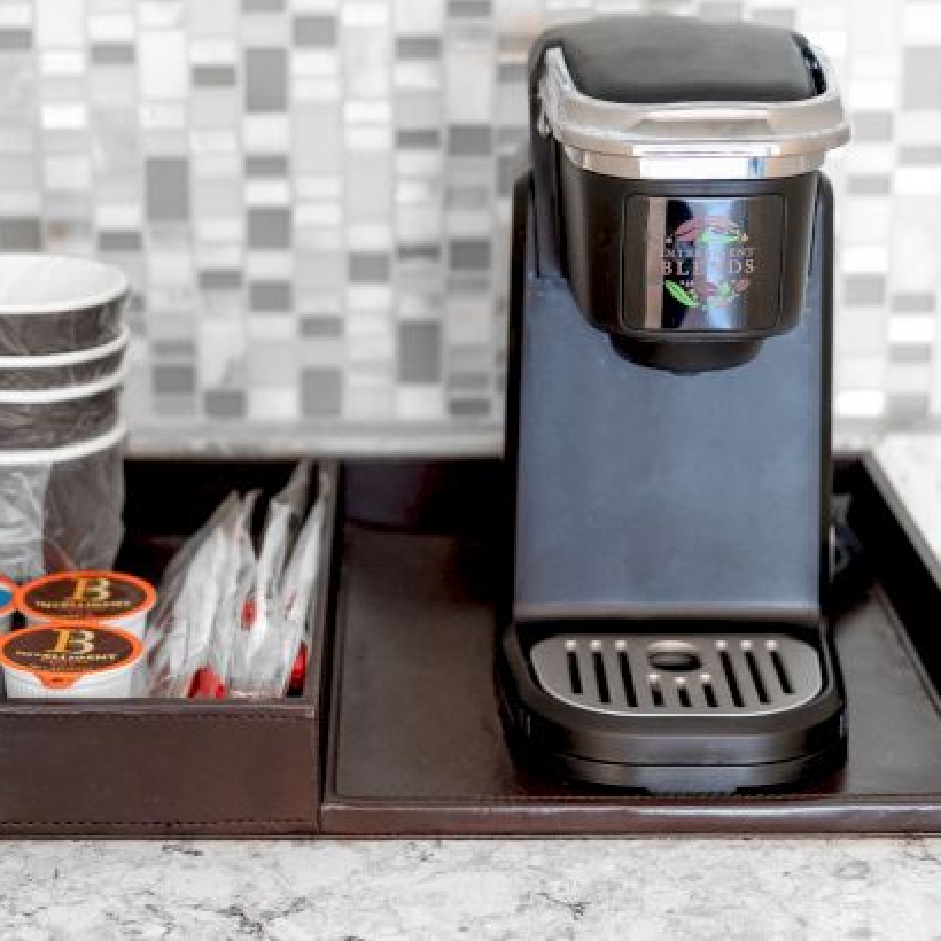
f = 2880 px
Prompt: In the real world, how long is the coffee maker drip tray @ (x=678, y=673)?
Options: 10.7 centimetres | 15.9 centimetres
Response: 10.7 centimetres

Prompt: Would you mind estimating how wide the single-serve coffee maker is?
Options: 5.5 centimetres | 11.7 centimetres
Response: 11.7 centimetres

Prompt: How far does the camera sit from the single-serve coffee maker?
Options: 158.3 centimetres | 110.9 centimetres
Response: 110.9 centimetres

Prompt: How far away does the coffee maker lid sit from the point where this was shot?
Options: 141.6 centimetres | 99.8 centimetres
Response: 99.8 centimetres

